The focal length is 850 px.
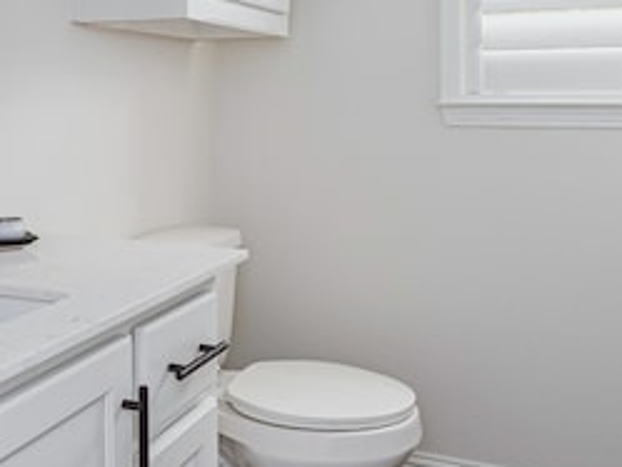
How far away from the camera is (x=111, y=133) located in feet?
7.00

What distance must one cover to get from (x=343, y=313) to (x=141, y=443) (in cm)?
151

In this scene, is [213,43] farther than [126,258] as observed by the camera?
Yes

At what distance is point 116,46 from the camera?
2.11m

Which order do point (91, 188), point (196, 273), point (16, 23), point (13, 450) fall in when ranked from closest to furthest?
point (13, 450), point (196, 273), point (16, 23), point (91, 188)

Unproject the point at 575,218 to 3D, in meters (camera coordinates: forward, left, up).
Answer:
(2.47, -0.71, 0.05)

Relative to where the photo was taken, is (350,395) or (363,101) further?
(363,101)

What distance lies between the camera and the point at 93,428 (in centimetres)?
110

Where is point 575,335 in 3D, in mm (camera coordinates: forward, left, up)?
(2507, -709, -270)

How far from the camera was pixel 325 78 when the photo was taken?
2.62 metres

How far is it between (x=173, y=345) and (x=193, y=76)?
141 cm

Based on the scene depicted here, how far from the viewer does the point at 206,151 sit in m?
2.70

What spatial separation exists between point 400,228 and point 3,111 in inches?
50.8

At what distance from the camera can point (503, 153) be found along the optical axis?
2.50 meters

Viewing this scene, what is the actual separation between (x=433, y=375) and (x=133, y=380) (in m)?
1.56

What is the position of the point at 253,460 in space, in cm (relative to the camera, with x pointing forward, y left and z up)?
(204, 14, -52)

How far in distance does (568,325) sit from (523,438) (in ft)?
1.14

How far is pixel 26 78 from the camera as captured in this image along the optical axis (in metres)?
1.78

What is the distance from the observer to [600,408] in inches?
99.0

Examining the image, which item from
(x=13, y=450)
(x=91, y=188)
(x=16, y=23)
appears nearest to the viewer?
(x=13, y=450)

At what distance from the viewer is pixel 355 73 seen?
2588mm

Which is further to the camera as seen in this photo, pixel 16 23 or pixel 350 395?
pixel 350 395

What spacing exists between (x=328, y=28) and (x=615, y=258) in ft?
3.38
